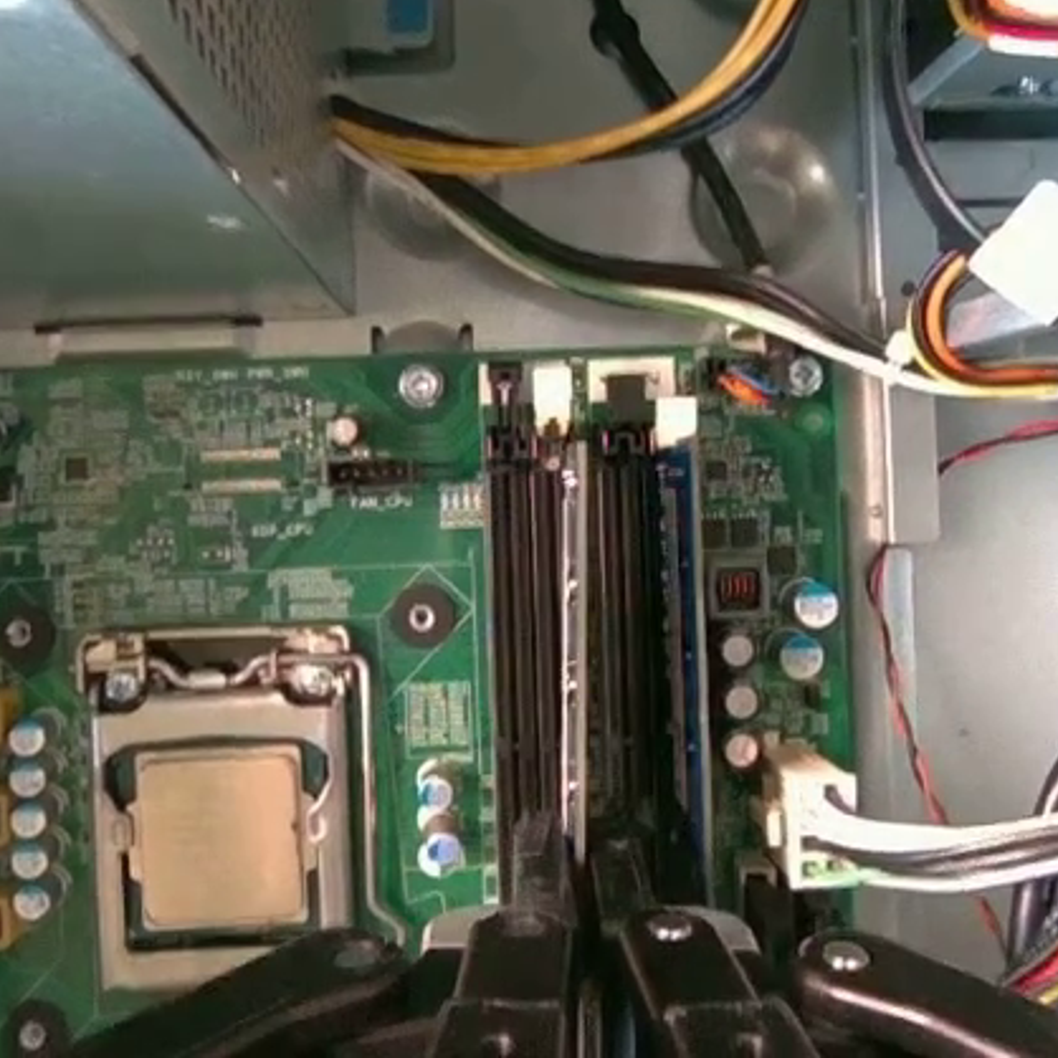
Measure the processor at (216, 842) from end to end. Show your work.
True size ≈ 3.4 cm
Opposite edges: (214, 748), (218, 932)
Size in pixels = √((218 - 214)² + (932 - 748)²) = 184 px
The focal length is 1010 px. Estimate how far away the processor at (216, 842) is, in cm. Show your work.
Depth = focal length × true size / size in pixels = 1010 × 3.4 / 184 = 18.7 cm
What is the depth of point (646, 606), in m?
0.180
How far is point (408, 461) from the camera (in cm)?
18.8
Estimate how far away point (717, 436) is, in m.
0.192
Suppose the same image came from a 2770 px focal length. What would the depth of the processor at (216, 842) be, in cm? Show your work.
Depth = focal length × true size / size in pixels = 2770 × 3.4 / 184 = 51.2 cm
